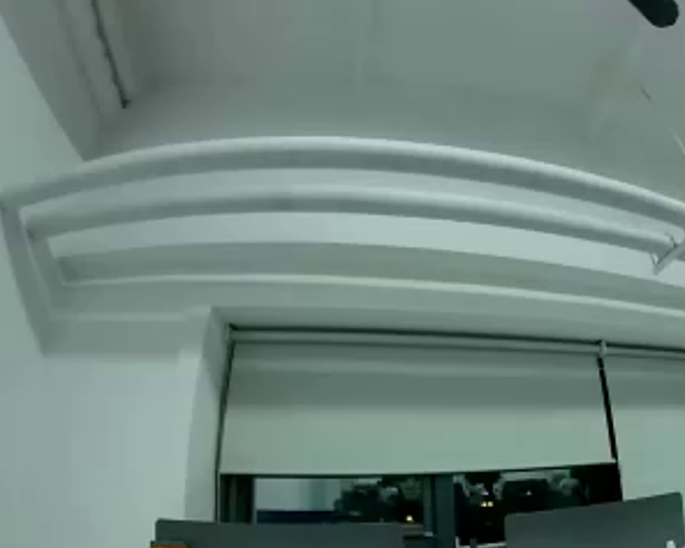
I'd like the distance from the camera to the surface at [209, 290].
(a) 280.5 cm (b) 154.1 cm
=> b
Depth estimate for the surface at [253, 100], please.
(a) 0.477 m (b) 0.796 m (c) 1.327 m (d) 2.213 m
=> d
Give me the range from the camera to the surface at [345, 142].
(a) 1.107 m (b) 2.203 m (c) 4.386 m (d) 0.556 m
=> a
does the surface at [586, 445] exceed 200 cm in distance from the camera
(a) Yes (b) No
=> b
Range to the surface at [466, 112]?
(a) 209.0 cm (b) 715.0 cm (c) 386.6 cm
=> a
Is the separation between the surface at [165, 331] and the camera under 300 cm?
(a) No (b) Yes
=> b
